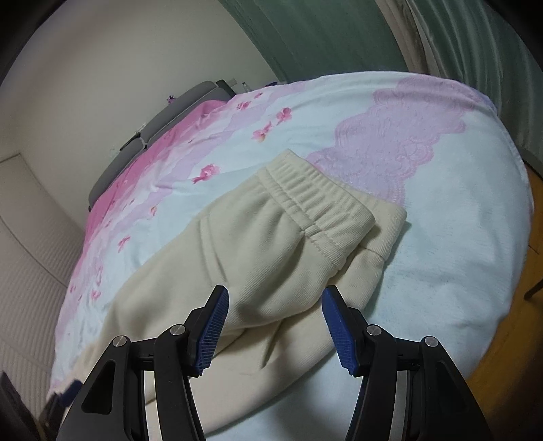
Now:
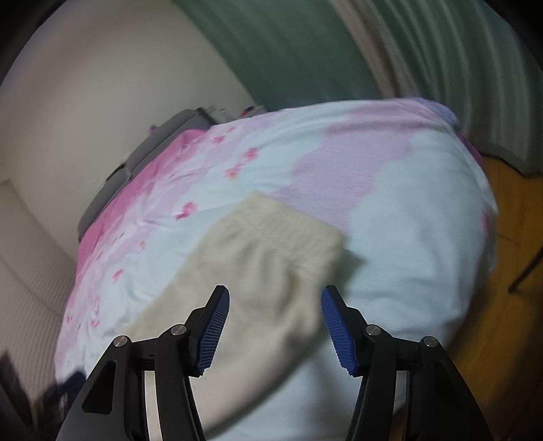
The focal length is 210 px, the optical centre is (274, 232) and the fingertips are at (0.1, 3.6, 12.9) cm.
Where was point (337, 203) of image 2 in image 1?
[389, 169]
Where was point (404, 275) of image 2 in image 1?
[467, 258]
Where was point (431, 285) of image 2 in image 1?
[491, 273]
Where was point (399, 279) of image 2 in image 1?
[463, 261]
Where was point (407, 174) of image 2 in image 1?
[464, 150]
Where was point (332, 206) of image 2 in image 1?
[385, 171]
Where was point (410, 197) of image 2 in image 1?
[469, 174]
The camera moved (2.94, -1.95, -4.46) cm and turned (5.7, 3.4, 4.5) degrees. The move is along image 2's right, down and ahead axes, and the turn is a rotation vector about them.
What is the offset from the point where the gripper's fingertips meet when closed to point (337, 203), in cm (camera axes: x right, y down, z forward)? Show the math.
Same point in image 1: (389, 169)
Lens distortion: too large to triangulate
Estimated depth ~ 23.6 cm
Right of the camera ~ 7.3 cm
Down from the camera ~ -3.5 cm
From the fingertips = (right, down, depth) - fingertips = (7.3, -3.5, 23.6) - (0.1, 3.6, 12.9) = (7.2, -7.1, 10.7) cm
Between the fingers? no
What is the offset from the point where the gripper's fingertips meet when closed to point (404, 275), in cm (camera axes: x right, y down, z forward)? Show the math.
Same point in image 1: (467, 258)
Lens distortion: too large to triangulate
Estimated depth ~ 16.2 cm
Right of the camera ~ 11.8 cm
Down from the camera ~ 3.9 cm
From the fingertips = (right, down, depth) - fingertips = (11.8, 3.9, 16.2) - (0.1, 3.6, 12.9) = (11.7, 0.3, 3.3) cm
Between the fingers? no
